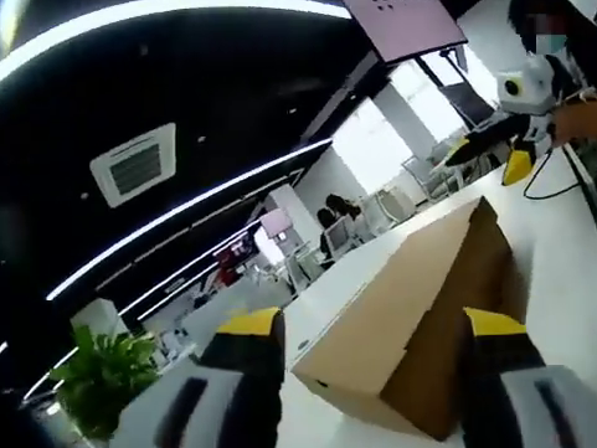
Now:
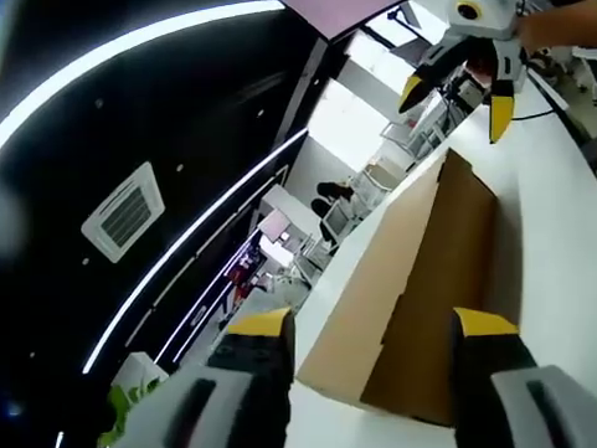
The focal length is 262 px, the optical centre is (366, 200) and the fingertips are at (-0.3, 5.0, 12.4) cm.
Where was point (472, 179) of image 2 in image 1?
[495, 229]
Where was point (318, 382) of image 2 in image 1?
[321, 378]
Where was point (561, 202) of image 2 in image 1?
[569, 267]
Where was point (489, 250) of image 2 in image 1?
[496, 296]
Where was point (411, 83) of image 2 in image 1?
[462, 142]
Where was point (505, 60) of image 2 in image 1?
[534, 128]
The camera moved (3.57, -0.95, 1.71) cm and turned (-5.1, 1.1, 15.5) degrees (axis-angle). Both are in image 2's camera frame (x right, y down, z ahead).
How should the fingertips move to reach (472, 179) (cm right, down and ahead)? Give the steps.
In image 1: (495, 229)
Lens distortion: too large to triangulate
Depth ≈ 31.7 cm
Right of the camera ≈ 13.6 cm
Down from the camera ≈ -2.7 cm
Offset = (right, down, depth) − fingertips = (13.6, -2.7, 31.7) − (-0.3, 5.0, 12.4) = (13.9, -7.7, 19.3) cm
Between the fingers? no
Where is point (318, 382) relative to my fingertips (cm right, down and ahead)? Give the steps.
In image 1: (321, 378)
Lens distortion: too large to triangulate
Depth ≈ 17.8 cm
Right of the camera ≈ -4.0 cm
Down from the camera ≈ 15.3 cm
Offset = (right, down, depth) − fingertips = (-4.0, 15.3, 17.8) − (-0.3, 5.0, 12.4) = (-3.7, 10.3, 5.4) cm
Between the fingers? no
